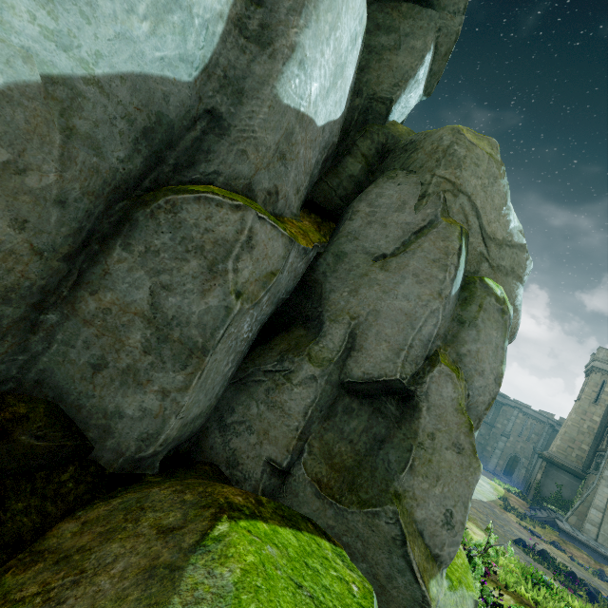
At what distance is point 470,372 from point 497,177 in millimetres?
3941

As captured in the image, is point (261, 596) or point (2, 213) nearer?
point (261, 596)

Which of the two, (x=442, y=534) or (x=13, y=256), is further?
(x=442, y=534)

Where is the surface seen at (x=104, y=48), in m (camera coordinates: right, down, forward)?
(-1.74, -2.23, 2.65)

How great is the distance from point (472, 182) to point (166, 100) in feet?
17.2

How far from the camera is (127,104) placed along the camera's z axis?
300 centimetres

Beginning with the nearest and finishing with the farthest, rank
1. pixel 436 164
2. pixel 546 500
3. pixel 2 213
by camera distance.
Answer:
pixel 2 213 → pixel 436 164 → pixel 546 500

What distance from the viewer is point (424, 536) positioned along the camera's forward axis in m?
3.91

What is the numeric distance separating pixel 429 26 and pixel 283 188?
20.1 ft

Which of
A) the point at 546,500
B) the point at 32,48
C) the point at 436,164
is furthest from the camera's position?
the point at 546,500

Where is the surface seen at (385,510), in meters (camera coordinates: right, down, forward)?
(1.03, 2.62, 3.85)

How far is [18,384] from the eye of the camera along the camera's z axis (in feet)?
10.6

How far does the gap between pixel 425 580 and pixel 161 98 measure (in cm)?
629

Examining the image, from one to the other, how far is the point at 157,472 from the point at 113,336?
185 cm

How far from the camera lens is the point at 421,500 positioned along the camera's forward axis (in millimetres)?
3969

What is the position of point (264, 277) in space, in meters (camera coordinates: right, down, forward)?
(-0.54, -0.36, 4.19)

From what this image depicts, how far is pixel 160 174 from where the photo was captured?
380cm

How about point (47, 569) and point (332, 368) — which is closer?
point (47, 569)

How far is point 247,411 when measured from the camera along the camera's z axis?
4.78 metres

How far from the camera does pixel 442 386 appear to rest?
14.6ft

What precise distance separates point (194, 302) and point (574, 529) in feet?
104

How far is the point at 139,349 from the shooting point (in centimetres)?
346

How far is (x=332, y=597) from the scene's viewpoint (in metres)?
2.28
